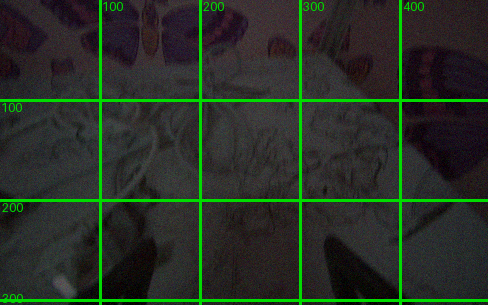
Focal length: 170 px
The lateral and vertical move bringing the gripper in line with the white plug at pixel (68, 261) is 130 millimetres left and 41 millimetres down.
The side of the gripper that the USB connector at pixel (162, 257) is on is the left.
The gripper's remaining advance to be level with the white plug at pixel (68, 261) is 17 millimetres.
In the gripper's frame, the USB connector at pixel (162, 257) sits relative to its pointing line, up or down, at 59 millimetres down.
